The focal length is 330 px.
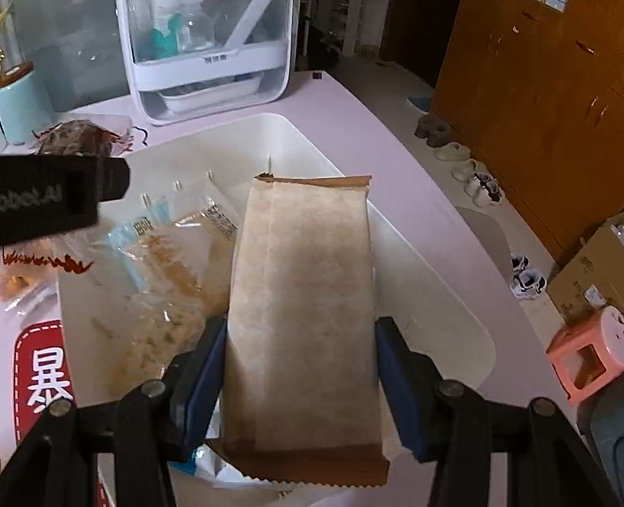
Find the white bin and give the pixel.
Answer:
[436,298]

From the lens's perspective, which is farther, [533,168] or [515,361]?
[533,168]

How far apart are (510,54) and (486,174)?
683 mm

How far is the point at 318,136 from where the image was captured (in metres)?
0.461

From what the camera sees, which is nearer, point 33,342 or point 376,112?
point 33,342

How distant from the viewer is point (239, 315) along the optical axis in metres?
0.116

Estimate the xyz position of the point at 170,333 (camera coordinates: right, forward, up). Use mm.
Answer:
(-94, 203, -55)

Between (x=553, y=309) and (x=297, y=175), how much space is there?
143.2cm

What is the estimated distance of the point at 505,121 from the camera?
4.763 ft

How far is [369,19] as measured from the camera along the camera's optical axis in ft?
8.187

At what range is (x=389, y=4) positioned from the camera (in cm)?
236.6

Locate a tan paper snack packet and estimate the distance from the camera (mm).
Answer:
(306, 309), 117 mm

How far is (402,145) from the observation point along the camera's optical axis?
469 millimetres

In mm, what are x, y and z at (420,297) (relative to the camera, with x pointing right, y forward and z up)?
(81, 238, -33)

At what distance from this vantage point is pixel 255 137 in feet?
1.109

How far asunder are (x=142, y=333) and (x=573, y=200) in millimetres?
1707

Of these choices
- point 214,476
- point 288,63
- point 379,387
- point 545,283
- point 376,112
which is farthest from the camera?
point 376,112

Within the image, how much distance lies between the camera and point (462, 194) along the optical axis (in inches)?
62.54

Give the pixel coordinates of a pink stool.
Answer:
(593,352)

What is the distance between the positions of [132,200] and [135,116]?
265 millimetres
